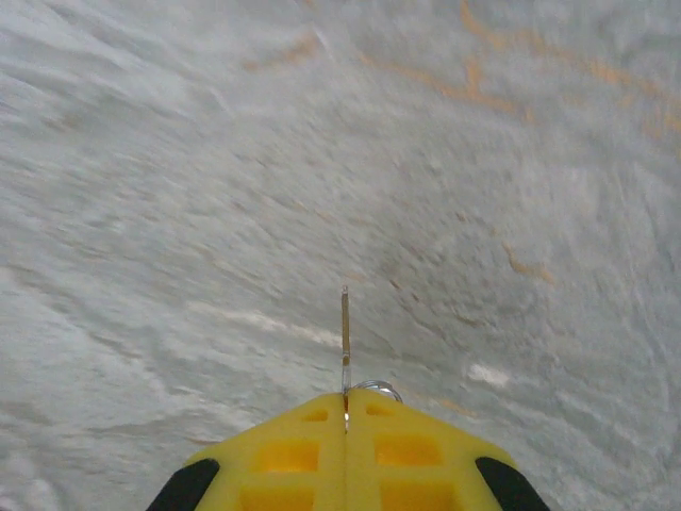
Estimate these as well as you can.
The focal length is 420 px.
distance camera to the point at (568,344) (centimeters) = 11.3
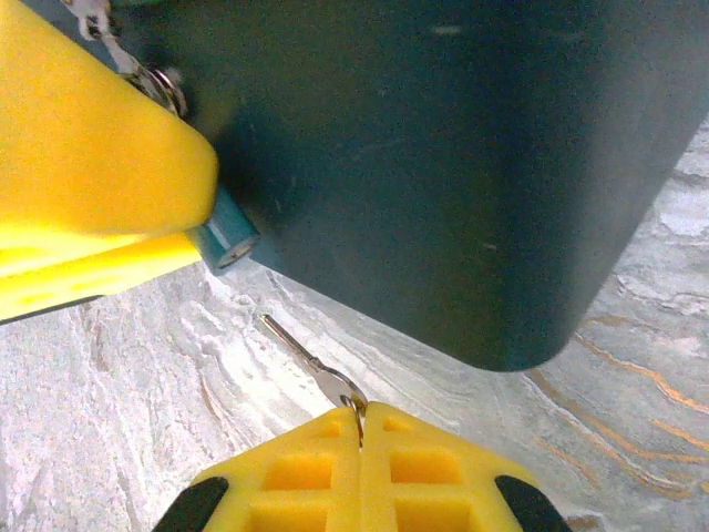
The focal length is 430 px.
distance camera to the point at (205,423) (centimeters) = 18.0
